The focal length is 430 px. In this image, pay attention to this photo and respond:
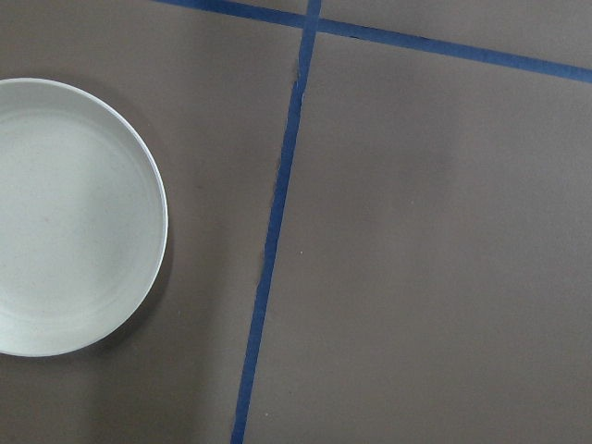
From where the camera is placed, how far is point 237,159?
333 millimetres

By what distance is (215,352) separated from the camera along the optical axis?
34.2cm

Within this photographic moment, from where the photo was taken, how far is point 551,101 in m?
0.33

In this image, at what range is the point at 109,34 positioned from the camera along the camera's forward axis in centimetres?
32.7

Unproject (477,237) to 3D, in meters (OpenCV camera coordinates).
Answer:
(0.142, 0.013, 0.337)

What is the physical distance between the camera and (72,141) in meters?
0.33

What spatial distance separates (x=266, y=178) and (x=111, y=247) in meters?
0.13

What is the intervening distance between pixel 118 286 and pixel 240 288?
0.09 meters

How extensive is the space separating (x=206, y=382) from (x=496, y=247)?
0.25 m

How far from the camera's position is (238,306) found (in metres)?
0.34

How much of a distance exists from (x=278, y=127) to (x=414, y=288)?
0.17m

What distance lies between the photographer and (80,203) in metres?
0.33

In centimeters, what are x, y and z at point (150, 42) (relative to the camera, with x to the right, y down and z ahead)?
(-11.2, -13.7, 32.7)

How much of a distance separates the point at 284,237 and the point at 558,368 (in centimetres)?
24.5

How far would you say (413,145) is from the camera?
33.3 centimetres

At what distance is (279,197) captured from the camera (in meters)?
0.34

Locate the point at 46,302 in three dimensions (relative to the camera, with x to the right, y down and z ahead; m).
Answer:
(-0.196, 0.065, 0.335)

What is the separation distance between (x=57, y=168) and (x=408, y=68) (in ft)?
0.92
